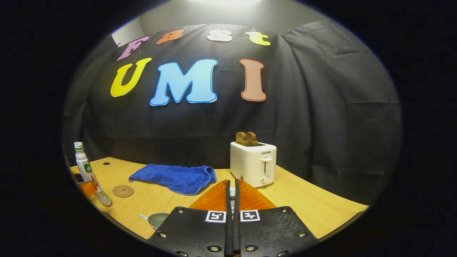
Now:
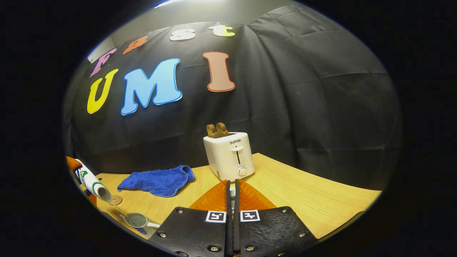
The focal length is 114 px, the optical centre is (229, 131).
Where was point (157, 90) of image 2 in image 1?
[192, 88]
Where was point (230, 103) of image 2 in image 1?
[259, 114]
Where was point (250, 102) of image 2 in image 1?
[277, 115]
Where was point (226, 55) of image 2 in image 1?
[261, 65]
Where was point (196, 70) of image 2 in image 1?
[232, 75]
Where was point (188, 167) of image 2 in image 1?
[211, 168]
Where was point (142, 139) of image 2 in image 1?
[167, 133]
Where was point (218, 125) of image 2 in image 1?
[249, 134]
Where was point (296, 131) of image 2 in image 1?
[314, 149]
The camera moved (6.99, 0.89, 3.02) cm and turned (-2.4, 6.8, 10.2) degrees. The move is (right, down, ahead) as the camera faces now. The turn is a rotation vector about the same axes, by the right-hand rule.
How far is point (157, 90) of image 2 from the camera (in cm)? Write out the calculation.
Same point in image 1: (192, 88)
Lens distortion: too large to triangulate
Depth ≈ 46.8 cm
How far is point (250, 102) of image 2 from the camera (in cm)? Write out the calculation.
Same point in image 1: (277, 115)
Lens distortion: too large to triangulate
Depth ≈ 65.0 cm
